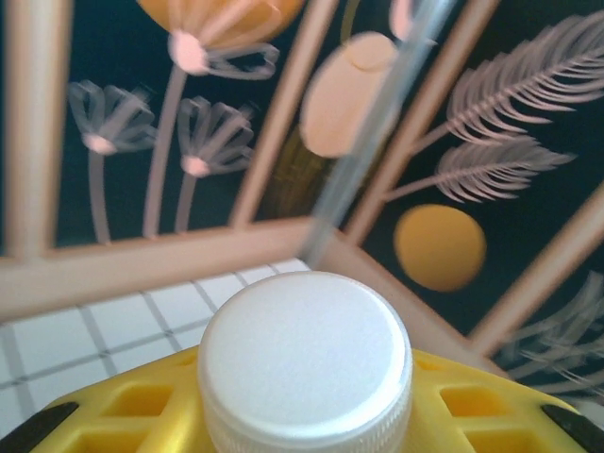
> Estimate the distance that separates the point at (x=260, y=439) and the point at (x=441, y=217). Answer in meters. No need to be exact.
Going straight from the point at (x=260, y=439) to the point at (x=441, y=217) covers 0.74 m.
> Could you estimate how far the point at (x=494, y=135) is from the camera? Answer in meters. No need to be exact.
In this image, the depth of the point at (x=494, y=135) is roughly 0.66 m.
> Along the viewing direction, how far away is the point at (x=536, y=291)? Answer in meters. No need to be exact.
The distance between the lens and the point at (x=536, y=291) is 0.64 m.
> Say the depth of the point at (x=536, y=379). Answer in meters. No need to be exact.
Seen from the camera, the point at (x=536, y=379) lies at a depth of 0.66 m.
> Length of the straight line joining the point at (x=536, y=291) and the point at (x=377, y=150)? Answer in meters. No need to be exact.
As the crow flies, the point at (x=536, y=291) to the point at (x=377, y=150) is 0.41 m.
